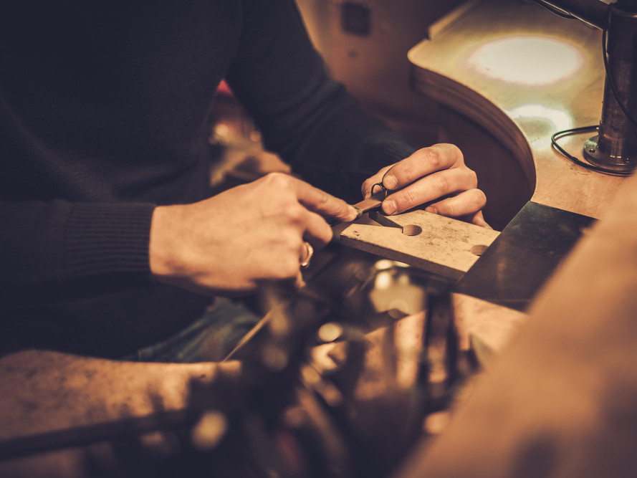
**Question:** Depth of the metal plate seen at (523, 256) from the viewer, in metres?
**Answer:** 0.504

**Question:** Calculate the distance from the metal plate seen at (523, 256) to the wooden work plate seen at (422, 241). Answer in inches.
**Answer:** 3.6

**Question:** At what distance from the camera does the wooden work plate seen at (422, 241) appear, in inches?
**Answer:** 22.4

